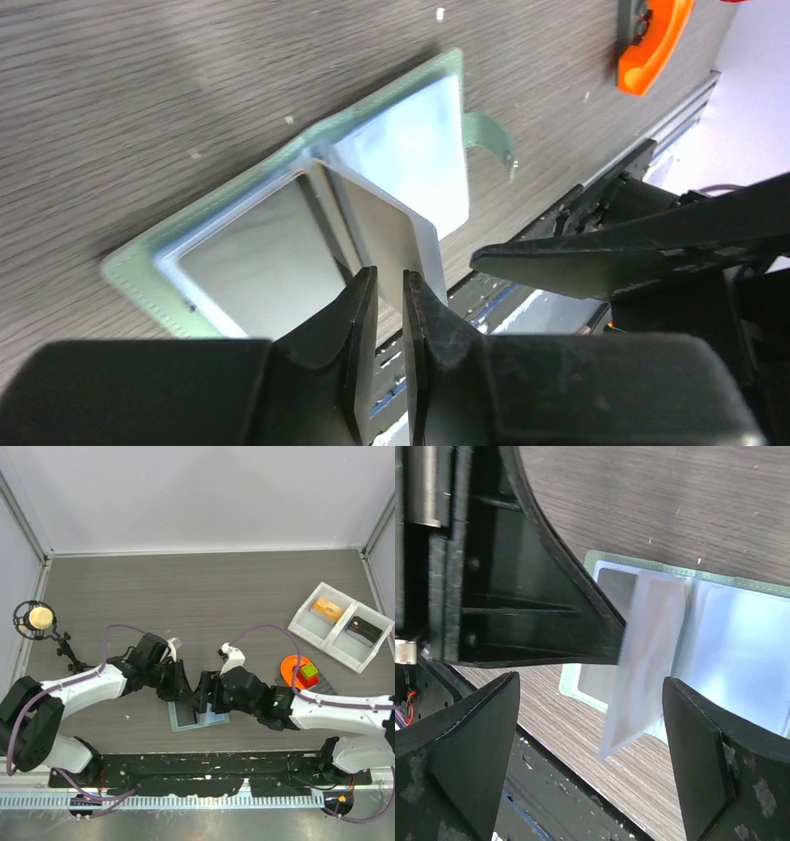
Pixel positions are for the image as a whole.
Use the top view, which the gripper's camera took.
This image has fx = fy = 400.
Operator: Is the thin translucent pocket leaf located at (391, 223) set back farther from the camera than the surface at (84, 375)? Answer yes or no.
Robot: yes
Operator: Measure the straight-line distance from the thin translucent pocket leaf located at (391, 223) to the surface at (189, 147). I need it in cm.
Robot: 6.9 centimetres
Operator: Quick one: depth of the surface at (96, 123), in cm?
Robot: 10.7 centimetres
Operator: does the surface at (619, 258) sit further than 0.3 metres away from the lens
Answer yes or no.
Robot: no
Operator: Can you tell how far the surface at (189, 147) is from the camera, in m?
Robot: 0.126 metres
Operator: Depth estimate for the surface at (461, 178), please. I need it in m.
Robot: 0.222 metres
